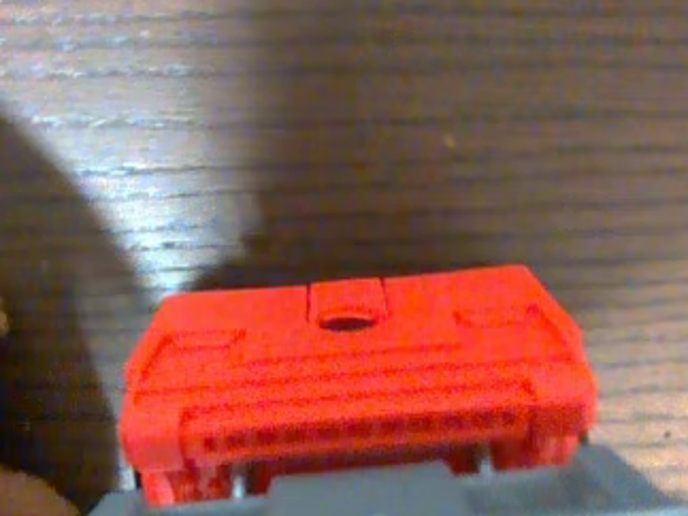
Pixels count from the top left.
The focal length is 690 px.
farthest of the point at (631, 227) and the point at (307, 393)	the point at (631, 227)
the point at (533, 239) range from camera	11.5 cm
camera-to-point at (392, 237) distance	11.4 cm
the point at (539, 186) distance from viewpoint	11.3 cm
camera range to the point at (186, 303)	9.7 cm
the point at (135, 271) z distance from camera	11.3 cm
